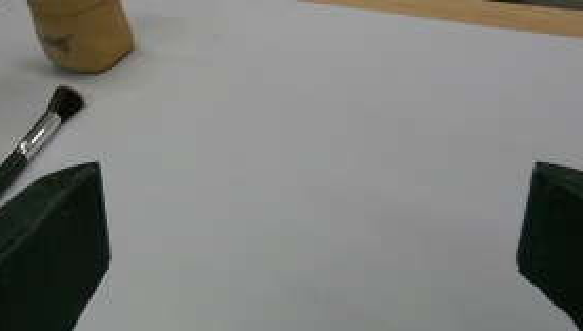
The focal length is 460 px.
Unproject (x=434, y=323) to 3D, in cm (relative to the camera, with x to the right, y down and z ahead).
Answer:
(6.3, 7.0, 20.8)

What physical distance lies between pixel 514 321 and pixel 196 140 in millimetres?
218

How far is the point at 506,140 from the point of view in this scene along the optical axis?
11.41 inches

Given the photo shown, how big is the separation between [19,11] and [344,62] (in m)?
0.426

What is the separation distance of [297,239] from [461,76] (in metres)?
0.189

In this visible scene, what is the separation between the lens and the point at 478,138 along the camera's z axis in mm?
294

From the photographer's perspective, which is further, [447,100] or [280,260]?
[447,100]

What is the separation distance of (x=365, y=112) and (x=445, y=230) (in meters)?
0.111

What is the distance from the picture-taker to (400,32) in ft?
1.319

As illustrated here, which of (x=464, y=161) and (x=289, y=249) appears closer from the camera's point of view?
(x=289, y=249)

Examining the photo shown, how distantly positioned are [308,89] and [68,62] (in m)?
0.218

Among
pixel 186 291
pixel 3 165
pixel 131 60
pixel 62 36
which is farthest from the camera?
pixel 131 60

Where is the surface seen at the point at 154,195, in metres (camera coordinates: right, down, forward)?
(-0.086, 0.018, 0.284)

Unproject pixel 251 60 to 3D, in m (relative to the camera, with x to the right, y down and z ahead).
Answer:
(-0.035, -0.092, 0.394)

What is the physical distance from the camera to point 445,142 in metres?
0.294

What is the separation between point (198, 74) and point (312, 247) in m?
0.206

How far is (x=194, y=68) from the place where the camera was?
39.4cm

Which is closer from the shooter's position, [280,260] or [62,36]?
[280,260]

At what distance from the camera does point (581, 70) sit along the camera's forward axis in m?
0.336

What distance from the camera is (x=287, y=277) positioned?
0.232 meters

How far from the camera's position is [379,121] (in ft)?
1.036

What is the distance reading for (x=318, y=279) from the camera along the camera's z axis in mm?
229

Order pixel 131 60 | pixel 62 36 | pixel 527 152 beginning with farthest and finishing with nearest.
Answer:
pixel 131 60 > pixel 62 36 > pixel 527 152
